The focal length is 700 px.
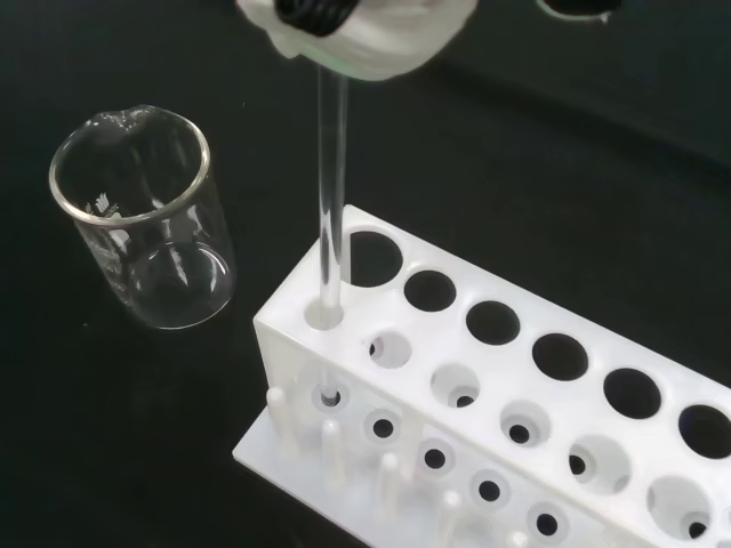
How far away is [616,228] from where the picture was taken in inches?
16.48

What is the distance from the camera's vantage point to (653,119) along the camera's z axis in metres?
0.470

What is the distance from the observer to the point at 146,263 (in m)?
0.326

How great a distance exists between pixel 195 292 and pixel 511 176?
0.683 feet

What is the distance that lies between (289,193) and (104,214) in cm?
11.6

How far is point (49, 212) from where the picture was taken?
41.8 centimetres

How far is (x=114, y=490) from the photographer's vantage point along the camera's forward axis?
1.075ft

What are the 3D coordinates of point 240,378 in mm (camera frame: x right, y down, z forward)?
(-66, 54, 361)

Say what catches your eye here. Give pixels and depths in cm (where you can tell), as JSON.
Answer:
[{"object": "white test tube rack", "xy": [480, 387], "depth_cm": 26.5}, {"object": "glass rod", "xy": [331, 182]}, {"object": "empty clear glass beaker", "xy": [143, 211]}]

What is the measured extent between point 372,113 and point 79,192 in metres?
0.212

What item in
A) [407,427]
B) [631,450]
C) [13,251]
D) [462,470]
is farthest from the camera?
[13,251]

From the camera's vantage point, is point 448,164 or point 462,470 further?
point 448,164

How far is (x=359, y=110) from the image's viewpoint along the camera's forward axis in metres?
0.472

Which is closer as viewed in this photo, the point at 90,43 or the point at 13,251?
the point at 13,251

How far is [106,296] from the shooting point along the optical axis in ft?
1.269

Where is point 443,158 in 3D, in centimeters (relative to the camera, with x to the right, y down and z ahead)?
(4.8, -7.5, 44.9)

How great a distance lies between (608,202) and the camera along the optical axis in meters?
0.430

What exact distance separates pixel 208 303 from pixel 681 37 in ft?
1.299
